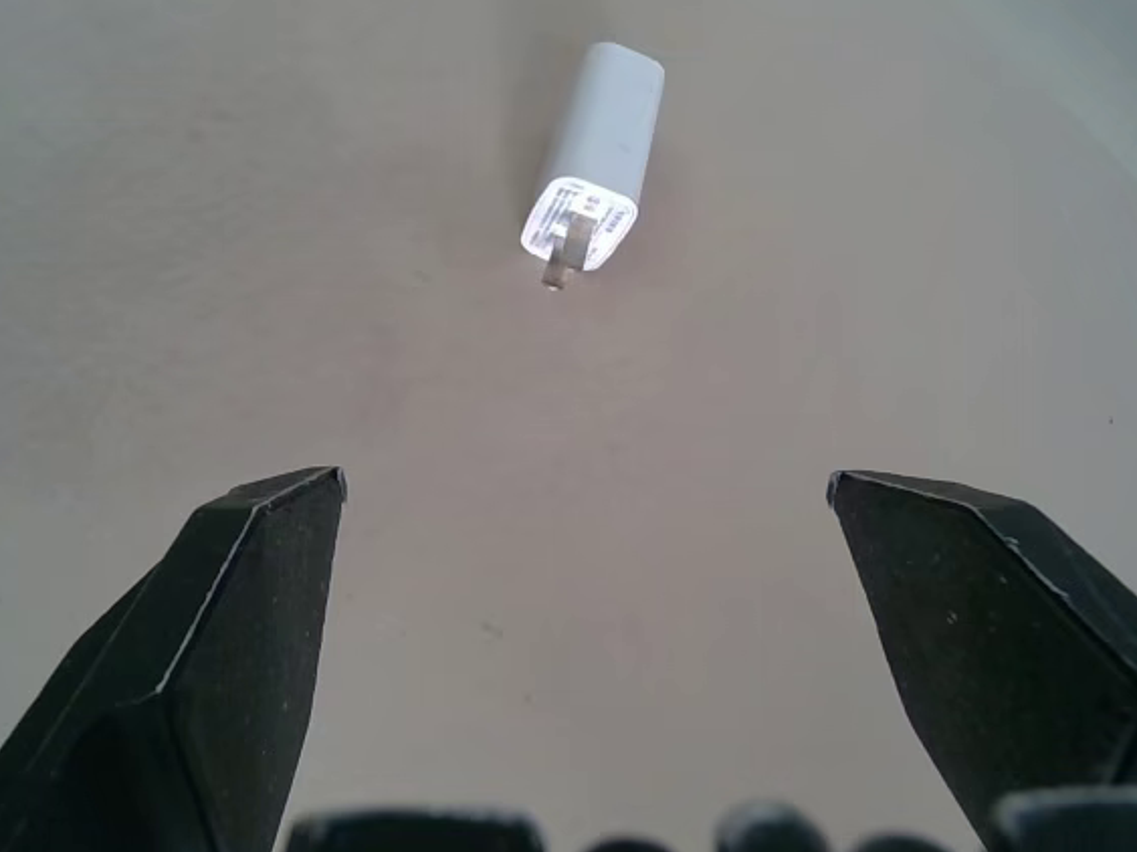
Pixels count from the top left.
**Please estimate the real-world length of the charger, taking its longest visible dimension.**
Estimated 64 mm.

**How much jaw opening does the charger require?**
My estimate is 24 mm.

